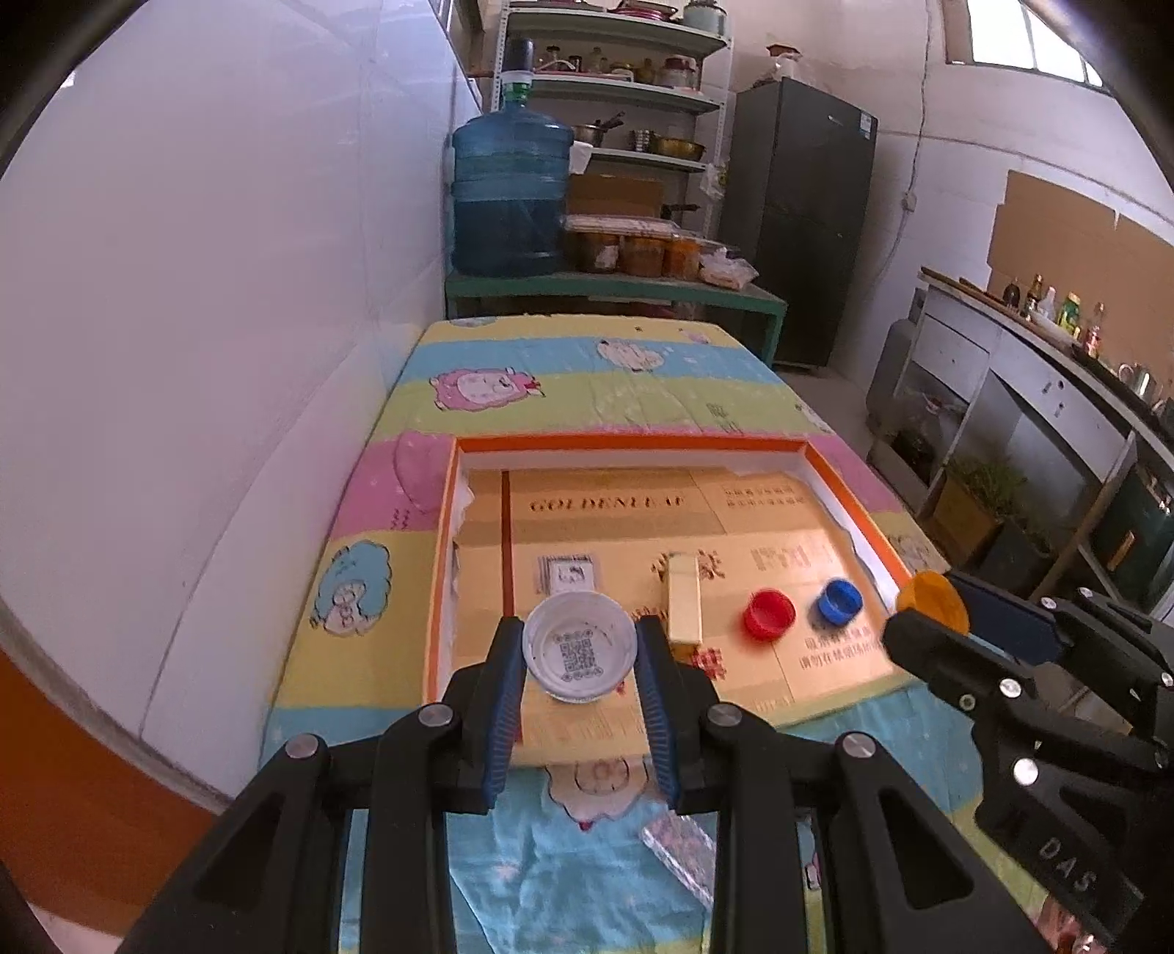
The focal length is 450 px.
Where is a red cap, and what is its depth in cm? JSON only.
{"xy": [768, 617], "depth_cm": 25.1}
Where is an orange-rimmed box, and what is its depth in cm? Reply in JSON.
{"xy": [764, 511], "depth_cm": 32.7}
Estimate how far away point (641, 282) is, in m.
0.909
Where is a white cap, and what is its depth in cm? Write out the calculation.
Position in the image: (577, 637)
Opposite edges: (579, 591), (579, 701)
Size in the image = 701 - 591 = 110 px
True size ≈ 3.1 cm
Depth = focal length * true size / size in the image = 450 * 3.1 / 110 = 12.7 cm
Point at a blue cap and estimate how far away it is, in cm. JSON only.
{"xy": [841, 601], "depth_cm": 25.5}
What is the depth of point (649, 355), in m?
0.569
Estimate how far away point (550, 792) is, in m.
0.171
